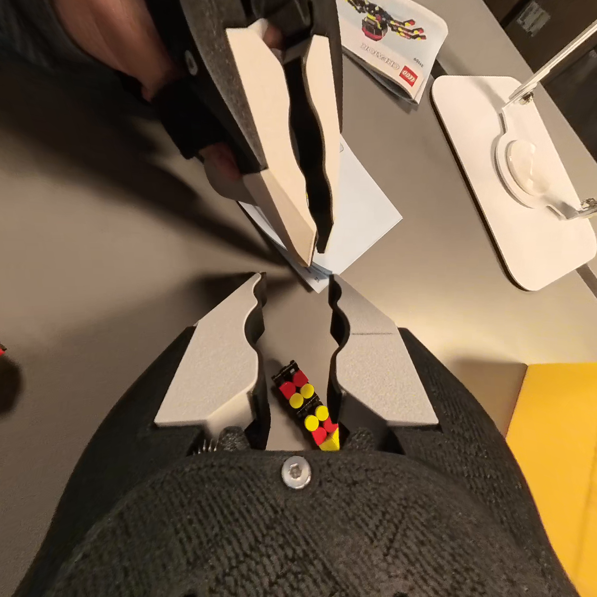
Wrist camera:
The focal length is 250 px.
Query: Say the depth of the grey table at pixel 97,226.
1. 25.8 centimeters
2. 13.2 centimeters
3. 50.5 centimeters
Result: 2
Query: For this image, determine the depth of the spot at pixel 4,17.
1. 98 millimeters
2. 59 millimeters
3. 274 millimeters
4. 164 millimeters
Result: 1
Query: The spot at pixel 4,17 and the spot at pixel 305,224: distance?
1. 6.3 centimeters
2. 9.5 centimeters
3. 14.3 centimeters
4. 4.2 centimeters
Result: 3
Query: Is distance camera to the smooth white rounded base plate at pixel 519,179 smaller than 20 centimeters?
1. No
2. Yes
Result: 1
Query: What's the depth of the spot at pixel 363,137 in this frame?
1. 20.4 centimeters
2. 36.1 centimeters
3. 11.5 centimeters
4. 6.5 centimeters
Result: 1
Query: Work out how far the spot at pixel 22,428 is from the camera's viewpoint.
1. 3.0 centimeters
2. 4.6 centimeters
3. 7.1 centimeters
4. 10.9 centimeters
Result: 4
